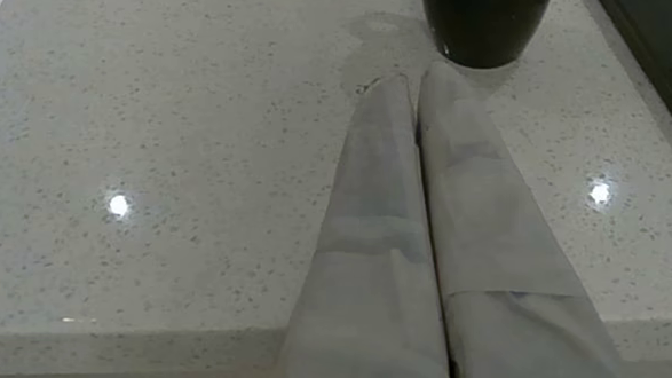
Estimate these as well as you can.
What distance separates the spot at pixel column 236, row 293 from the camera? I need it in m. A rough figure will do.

0.36 m

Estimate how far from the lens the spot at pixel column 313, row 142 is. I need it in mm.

434 mm

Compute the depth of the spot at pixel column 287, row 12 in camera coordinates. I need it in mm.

531 mm

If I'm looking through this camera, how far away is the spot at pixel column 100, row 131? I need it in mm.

445 mm

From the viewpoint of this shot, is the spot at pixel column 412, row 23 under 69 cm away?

Yes

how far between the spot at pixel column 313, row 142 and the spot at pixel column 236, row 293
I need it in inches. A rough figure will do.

4 in

